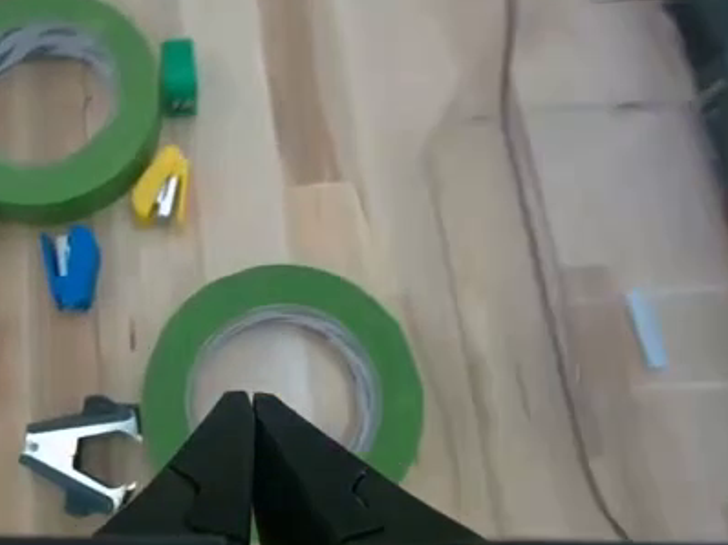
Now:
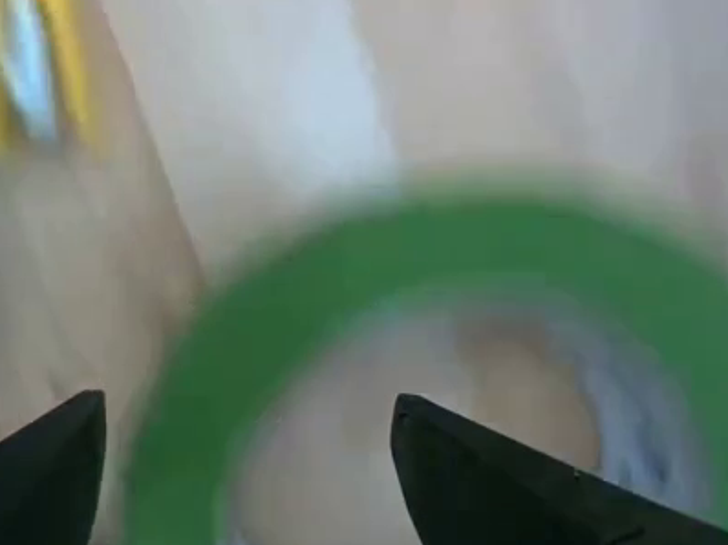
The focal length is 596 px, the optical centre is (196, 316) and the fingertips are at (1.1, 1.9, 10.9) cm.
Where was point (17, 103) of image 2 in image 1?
[158, 206]
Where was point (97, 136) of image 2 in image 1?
[180, 229]
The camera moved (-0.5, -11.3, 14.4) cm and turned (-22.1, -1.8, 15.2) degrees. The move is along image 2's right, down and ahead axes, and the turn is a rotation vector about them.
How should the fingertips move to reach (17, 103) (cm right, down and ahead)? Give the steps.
Same point in image 1: (158, 206)
Lens distortion: small
Without the rotation = (158, 206) rotated by (22.1, 1.8, -15.2) degrees = (106, -46)
Parallax in y = -46 - 103 = -149 px
Pixels from centre = -46 - 316 = -362 px
Depth = (focal length · move down - pixels from centre · move ahead) / parallax = (596 · (-11.3) - (-362) · 14.4) / (-149) = (-6734.8 - (-5212.8)) / (-149) = -1522 / (-149) = 10.2 cm
Right of the camera = (x - centre x) · depth / focal length = (17 - 196) · 10.2 / 596 = -3.1 cm
Down from the camera = (y - centre y) · depth / focal length = (103 - 316) · 10.2 / 596 = -3.6 cm
Offset = (right, down, depth) - fingertips = (-3.1, -3.6, 10.2) - (1.1, 1.9, 10.9) = (-4.2, -5.5, -0.7) cm
If I closed now, would that point be between the fingertips? no
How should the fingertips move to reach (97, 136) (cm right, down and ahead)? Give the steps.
Same point in image 1: (180, 229)
Lens distortion: small
Without the rotation = (180, 229) rotated by (22.1, 1.8, -15.2) degrees = (139, -24)
Parallax in y = -24 - 136 = -160 px
Pixels from centre = -24 - 316 = -340 px
Depth = (focal length · move down - pixels from centre · move ahead) / parallax = (596 · (-11.3) - (-340) · 14.4) / (-160) = (-6734.8 - (-4896)) / (-160) = -1838.8 / (-160) = 11.5 cm
Right of the camera = (x - centre x) · depth / focal length = (97 - 196) · 11.5 / 596 = -1.9 cm
Down from the camera = (y - centre y) · depth / focal length = (136 - 316) · 11.5 / 596 = -3.5 cm
Offset = (right, down, depth) - fingertips = (-1.9, -3.5, 11.5) - (1.1, 1.9, 10.9) = (-3.0, -5.4, 0.6) cm
If I closed now, would that point be between the fingertips? no
